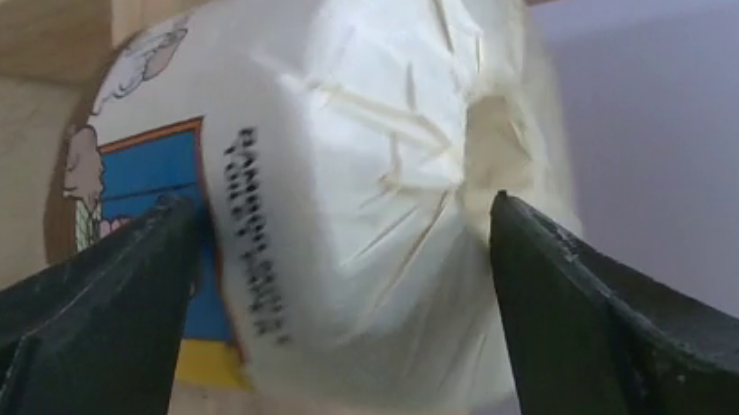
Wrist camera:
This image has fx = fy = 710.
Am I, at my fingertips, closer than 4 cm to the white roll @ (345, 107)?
Yes
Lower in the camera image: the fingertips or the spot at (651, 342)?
The spot at (651, 342)
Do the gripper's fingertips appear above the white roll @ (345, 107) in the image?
No
